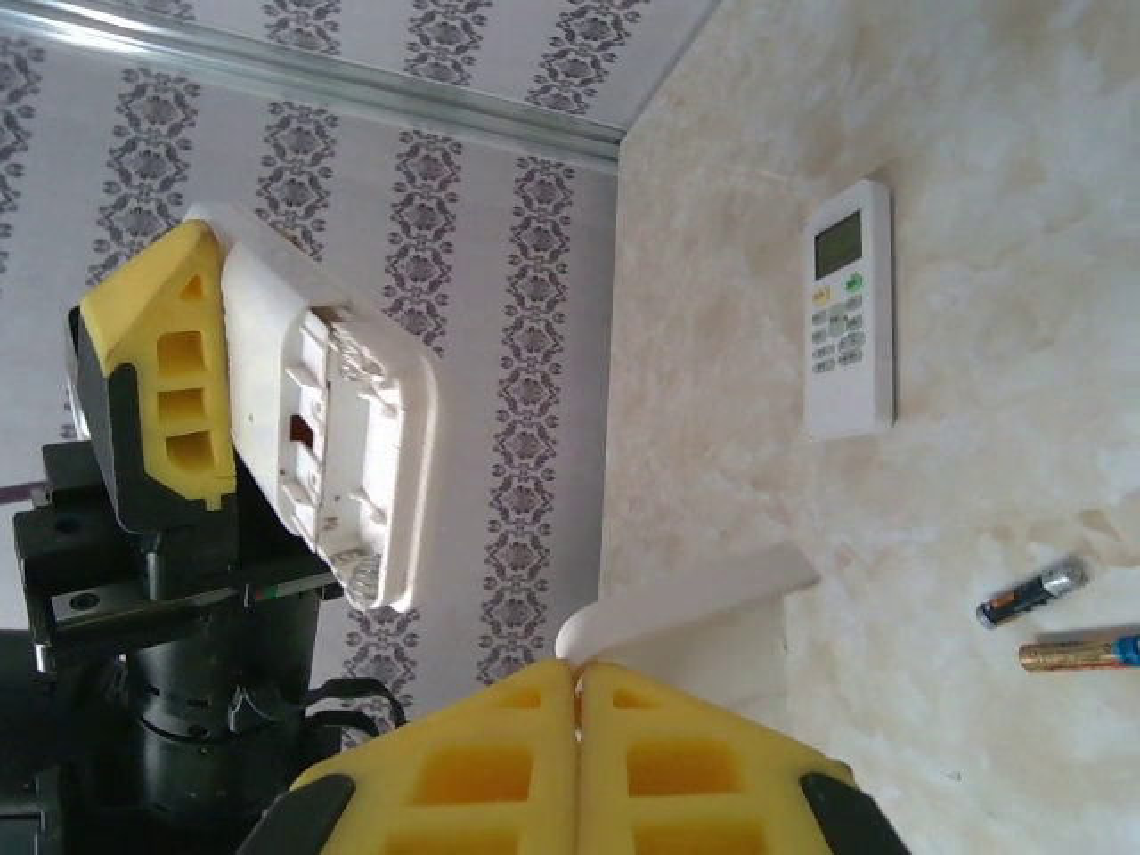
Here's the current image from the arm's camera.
### With the white remote control as the destination, does the battery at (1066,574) travel closer to the camera or farther from the camera?
Farther.

### Toward which side of the frame must the battery be moved to get to the white remote control? Say left or right.
Left.

### Which vertical direction in the frame gets the white remote control over to the battery?
Down.

